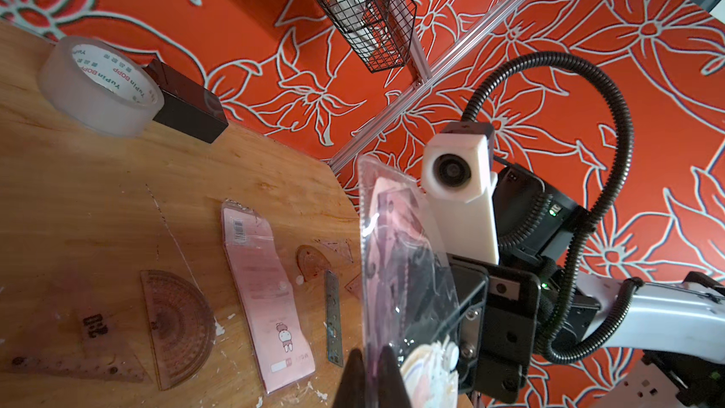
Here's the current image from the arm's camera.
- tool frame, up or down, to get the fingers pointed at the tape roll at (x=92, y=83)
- up
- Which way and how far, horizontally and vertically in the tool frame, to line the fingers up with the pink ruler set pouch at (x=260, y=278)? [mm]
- 139 millimeters left / 163 millimeters down
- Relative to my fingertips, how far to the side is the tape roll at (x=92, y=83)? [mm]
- 278 millimeters left
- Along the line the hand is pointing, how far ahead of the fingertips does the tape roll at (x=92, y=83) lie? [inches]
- about 9.6 inches
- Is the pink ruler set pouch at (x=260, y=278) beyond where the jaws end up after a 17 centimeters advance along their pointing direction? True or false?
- true
